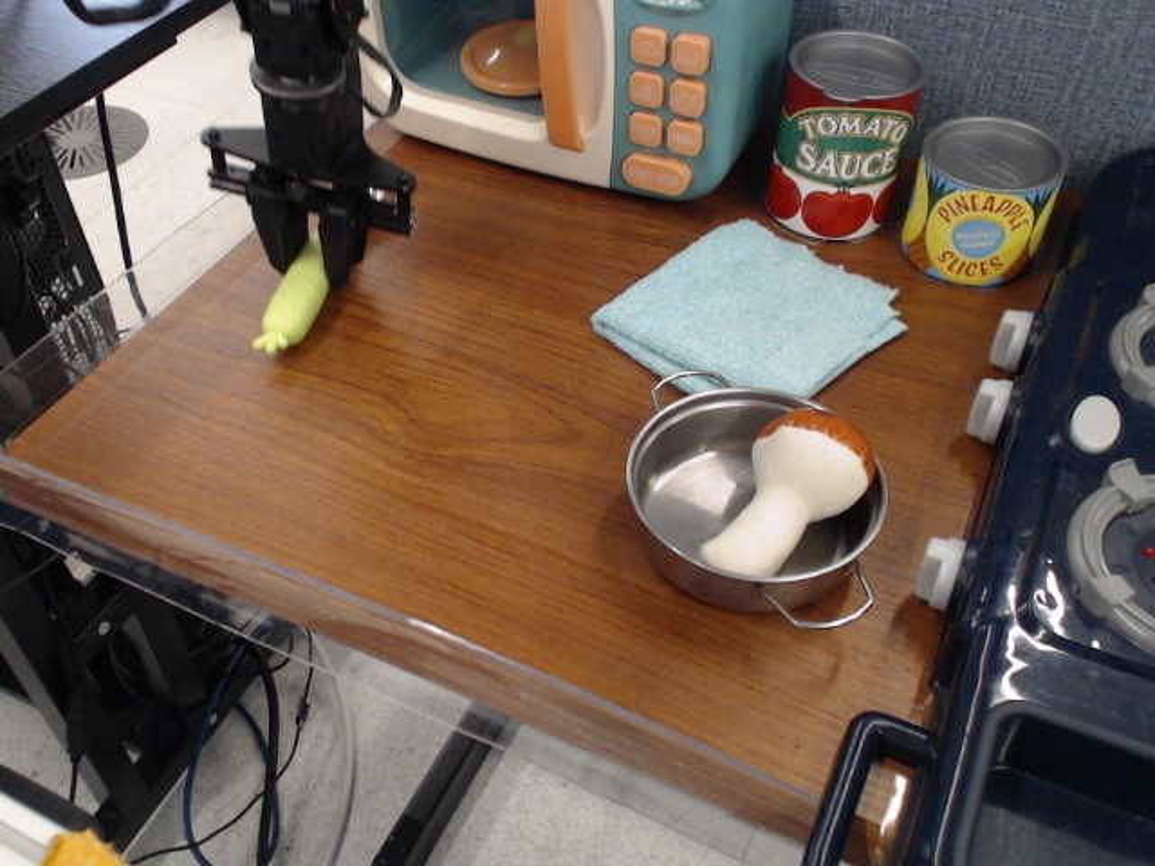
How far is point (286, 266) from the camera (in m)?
0.546
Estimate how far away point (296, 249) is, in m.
0.555
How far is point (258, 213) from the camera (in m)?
0.519
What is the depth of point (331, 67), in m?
0.471
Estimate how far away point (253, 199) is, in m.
0.513
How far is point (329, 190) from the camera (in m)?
0.520
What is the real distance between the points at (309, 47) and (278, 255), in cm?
11.9
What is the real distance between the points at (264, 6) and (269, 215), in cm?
10.7
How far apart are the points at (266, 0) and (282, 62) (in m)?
0.025
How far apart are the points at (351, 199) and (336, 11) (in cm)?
9.3
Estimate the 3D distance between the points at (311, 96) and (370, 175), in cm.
5.0
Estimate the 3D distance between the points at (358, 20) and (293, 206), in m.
0.096
